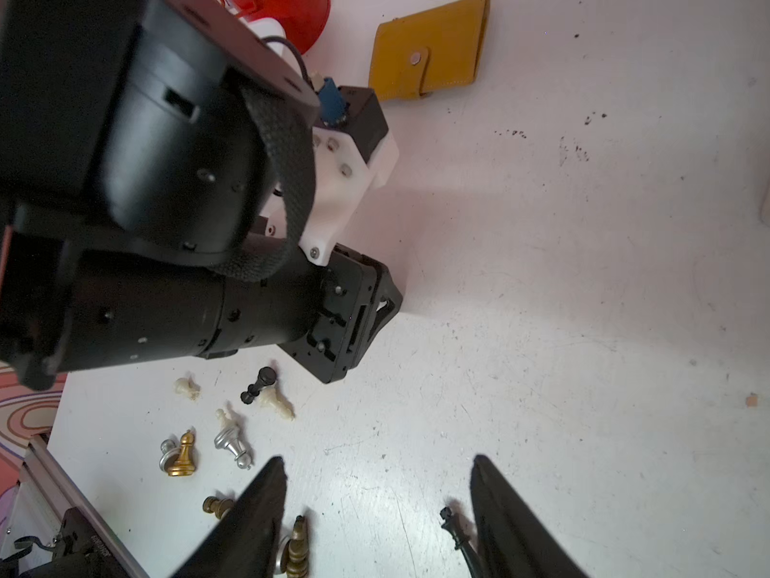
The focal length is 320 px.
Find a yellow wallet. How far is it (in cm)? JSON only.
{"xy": [429, 45], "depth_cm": 29.0}
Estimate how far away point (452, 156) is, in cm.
27.6
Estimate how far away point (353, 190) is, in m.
0.185
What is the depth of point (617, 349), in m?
0.198
